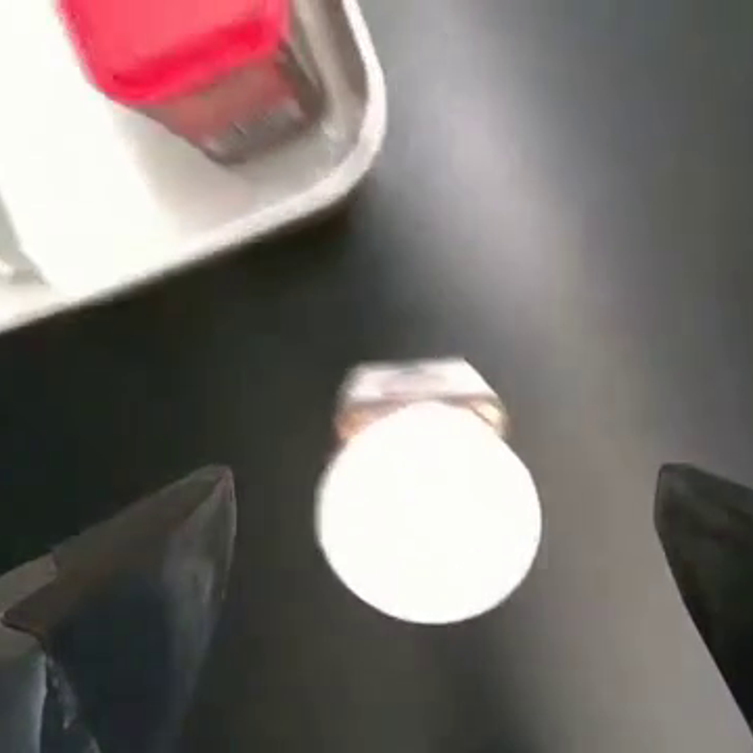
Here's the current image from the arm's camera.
Q: Please report the distance between the lens and the red blocky spice tin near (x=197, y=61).
A: 0.152 metres
Q: how far forward must the claw go to be level with the white tray near (x=42, y=199)
A: 0.148 metres
Q: What's the left-right and up-down distance between where the gripper is pointing and the white tray near (x=42, y=199)?
A: left 0.132 metres, up 0.032 metres
Q: Where is the red blocky spice tin left-right relative to the gripper fingers, and how far?
A: left 0.054 metres
